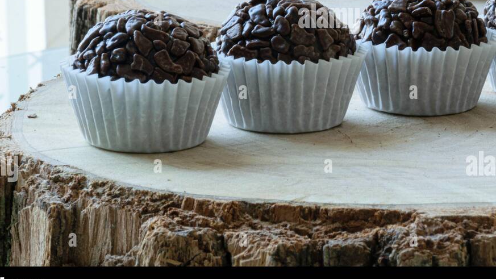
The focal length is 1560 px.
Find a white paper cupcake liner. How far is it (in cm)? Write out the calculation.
Position in the image: (143, 111)
Edges: (73, 108), (215, 112)
Size in the image = sqrt((215 - 73)^2 + (112 - 108)^2) = 142 px
True size: about 3.5 cm
Depth = focal length * true size / size in the image = 1560 * 3.5 / 142 = 38.5 cm
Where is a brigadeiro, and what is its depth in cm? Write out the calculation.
Position in the image: (145, 83)
Edges: (65, 80), (223, 85)
Size in the image = sqrt((223 - 65)^2 + (85 - 80)^2) = 158 px
True size: about 3.9 cm
Depth = focal length * true size / size in the image = 1560 * 3.9 / 158 = 38.5 cm
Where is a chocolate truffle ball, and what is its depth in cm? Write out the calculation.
Position in the image: (146, 48)
Edges: (78, 45), (215, 54)
Size in the image = sqrt((215 - 78)^2 + (54 - 45)^2) = 137 px
True size: about 3.4 cm
Depth = focal length * true size / size in the image = 1560 * 3.4 / 137 = 38.7 cm
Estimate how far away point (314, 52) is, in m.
0.400
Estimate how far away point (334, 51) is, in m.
0.404
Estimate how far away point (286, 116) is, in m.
0.401
